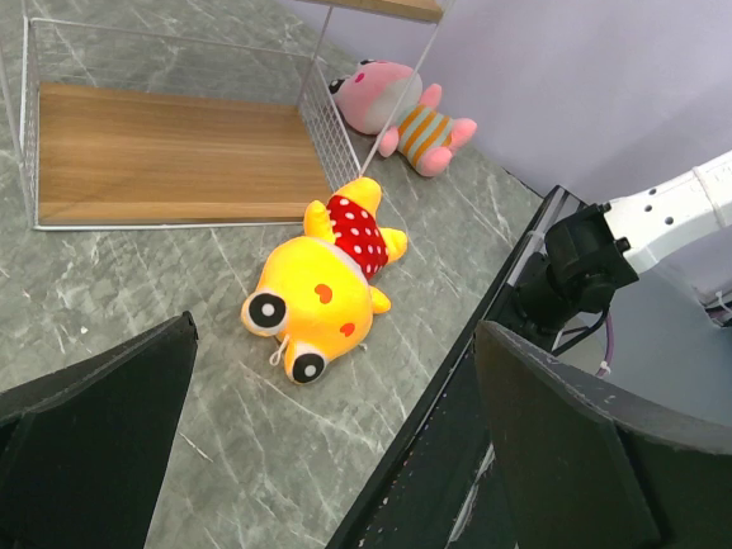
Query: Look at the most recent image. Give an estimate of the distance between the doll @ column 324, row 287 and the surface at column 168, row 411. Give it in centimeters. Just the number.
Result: 27.8
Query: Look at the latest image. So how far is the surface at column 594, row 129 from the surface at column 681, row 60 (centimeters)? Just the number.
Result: 13.2
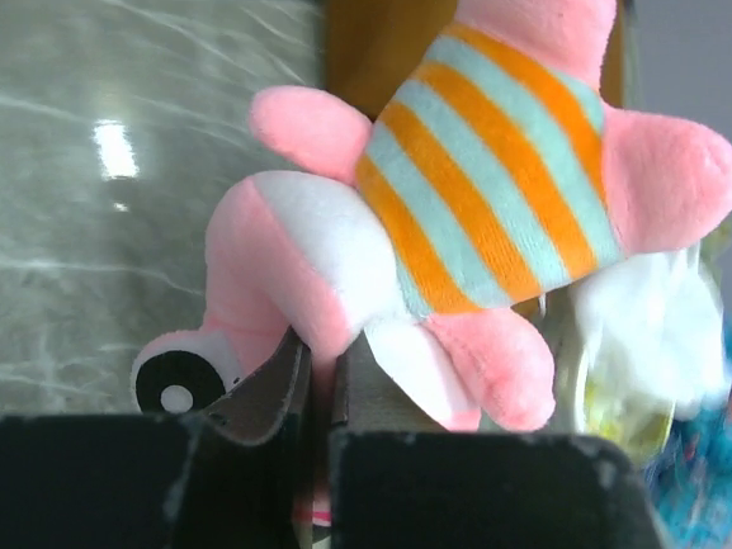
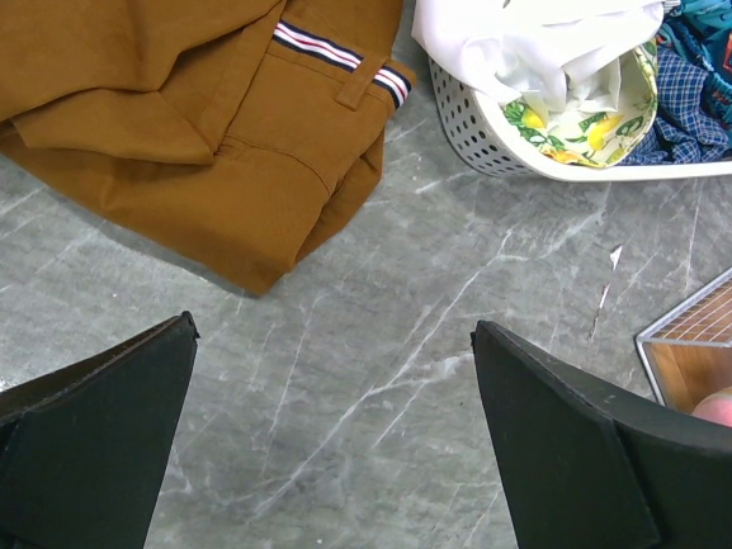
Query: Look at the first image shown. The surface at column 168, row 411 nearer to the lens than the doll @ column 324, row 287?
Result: yep
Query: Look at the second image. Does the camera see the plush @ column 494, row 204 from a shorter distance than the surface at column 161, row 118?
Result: yep
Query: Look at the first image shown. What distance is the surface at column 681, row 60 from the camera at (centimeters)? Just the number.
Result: 62.3
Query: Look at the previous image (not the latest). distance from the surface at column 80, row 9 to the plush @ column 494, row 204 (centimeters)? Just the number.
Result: 25.3
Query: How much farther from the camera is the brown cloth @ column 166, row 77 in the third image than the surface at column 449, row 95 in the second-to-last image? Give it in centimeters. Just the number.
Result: 13.1
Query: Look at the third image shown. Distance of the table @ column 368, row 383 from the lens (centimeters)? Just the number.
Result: 34.6
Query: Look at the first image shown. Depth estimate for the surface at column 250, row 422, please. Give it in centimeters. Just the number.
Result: 40.2
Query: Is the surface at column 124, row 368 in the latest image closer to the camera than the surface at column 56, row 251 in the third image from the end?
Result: yep
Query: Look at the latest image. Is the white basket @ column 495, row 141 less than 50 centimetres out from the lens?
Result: yep
